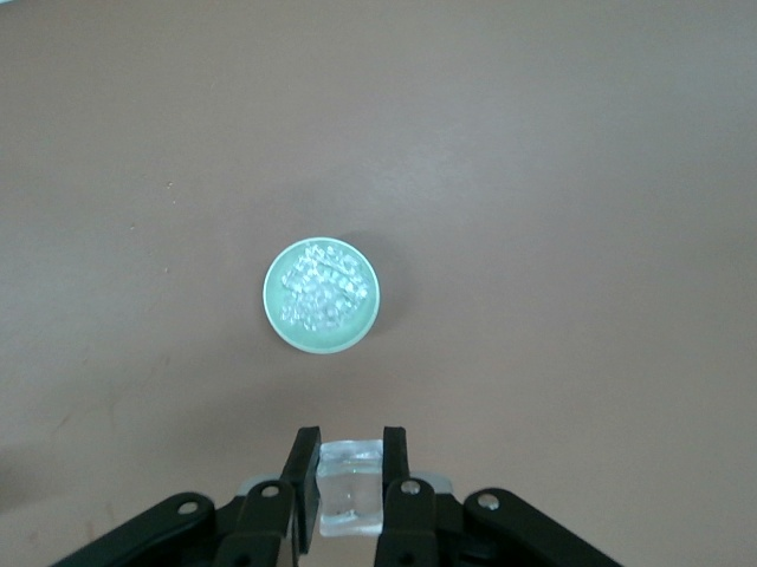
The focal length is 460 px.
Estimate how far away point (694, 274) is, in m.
0.587
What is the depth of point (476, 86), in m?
0.555
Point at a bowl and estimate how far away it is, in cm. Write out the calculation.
Pixel: (321, 294)
Edge pixels: (263, 295), (380, 295)
Size in pixels = 380 - 263 = 117 px
Physical size ≈ 13.6 cm
Depth = focal length × physical size / size in pixels = 460 × 13.6 / 117 = 53.5 cm
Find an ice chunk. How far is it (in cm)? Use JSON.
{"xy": [349, 490], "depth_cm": 14.5}
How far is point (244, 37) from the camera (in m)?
0.542
